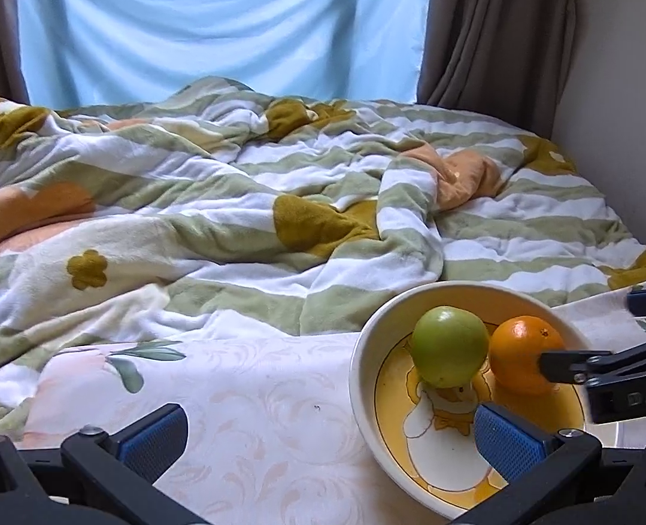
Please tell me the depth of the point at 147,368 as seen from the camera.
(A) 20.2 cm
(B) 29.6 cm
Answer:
B
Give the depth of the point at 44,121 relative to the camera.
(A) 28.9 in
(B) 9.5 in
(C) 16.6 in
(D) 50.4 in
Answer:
A
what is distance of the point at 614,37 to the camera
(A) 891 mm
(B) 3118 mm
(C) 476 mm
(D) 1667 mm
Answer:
A
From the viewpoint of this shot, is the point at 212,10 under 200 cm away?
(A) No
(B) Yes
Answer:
B
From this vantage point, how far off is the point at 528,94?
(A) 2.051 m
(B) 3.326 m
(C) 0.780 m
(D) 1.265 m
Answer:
D
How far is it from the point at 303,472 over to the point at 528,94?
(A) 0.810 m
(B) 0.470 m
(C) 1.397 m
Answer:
C
